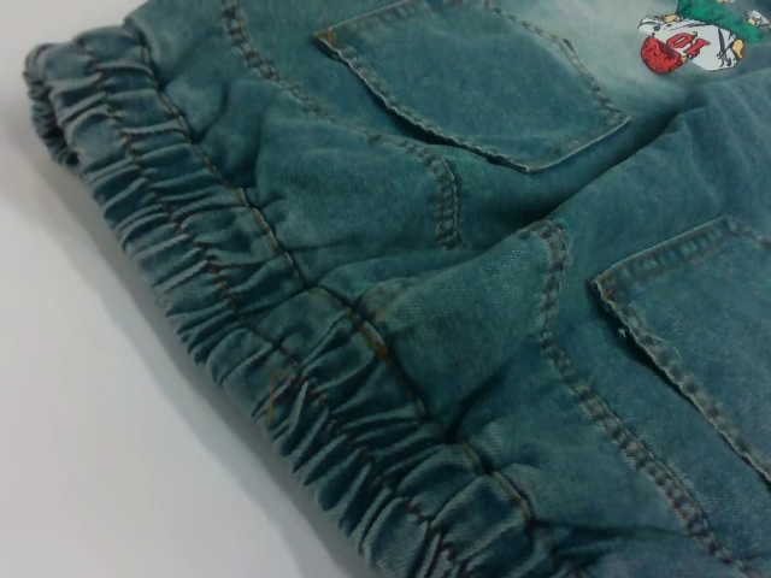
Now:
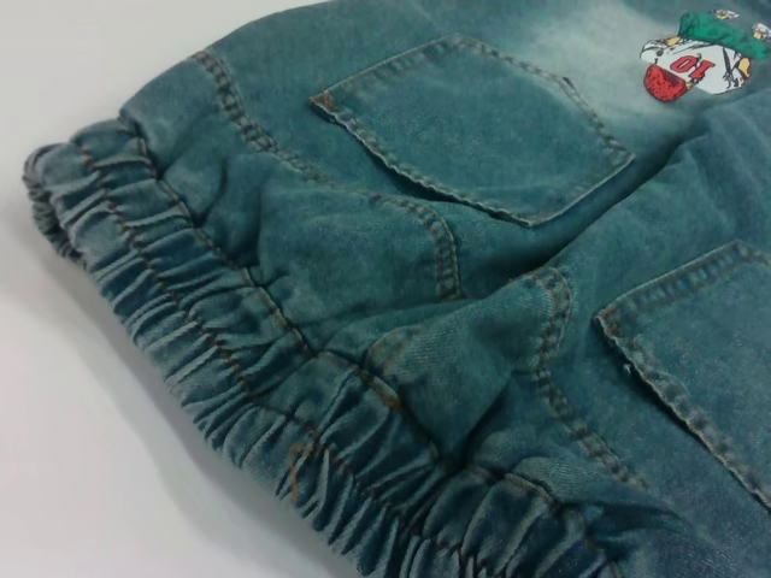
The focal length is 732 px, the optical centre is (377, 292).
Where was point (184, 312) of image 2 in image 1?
[176, 224]
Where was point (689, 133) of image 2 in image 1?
[685, 104]
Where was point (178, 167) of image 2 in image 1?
[180, 83]
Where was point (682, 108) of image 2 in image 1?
[676, 81]
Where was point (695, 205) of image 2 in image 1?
[687, 173]
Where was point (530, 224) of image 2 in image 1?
[527, 169]
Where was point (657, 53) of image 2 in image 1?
[654, 28]
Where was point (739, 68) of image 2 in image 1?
[732, 48]
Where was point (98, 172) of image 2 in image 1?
[99, 74]
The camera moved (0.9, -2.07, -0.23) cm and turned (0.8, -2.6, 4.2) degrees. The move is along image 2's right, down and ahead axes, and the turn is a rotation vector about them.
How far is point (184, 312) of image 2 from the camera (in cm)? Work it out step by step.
In image 1: (176, 224)
Lens distortion: small
With the camera's turn undone = (176, 224) rotated by (-0.8, 2.6, -4.2) degrees = (207, 249)
Shift in y = 249 - 312 = -63 px
Pixels from centre = 249 - 292 = -43 px
Depth = (focal length * move down - pixels from centre * move ahead) / shift = (732 * (-2.07) - (-43) * (-0.23)) / (-63) = (-1515.24 - 9.89) / (-63) = -1525.13 / (-63) = 24.2 cm
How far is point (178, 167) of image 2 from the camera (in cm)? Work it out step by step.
In image 1: (180, 83)
Lens distortion: small
With the camera's turn undone = (180, 83) rotated by (-0.8, 2.6, -4.2) degrees = (202, 110)
Shift in y = 110 - 167 = -57 px
Pixels from centre = 110 - 292 = -182 px
Depth = (focal length * move down - pixels from centre * move ahead) / shift = (732 * (-2.07) - (-182) * (-0.23)) / (-57) = (-1515.24 - 41.86) / (-57) = -1557.1 / (-57) = 27.3 cm
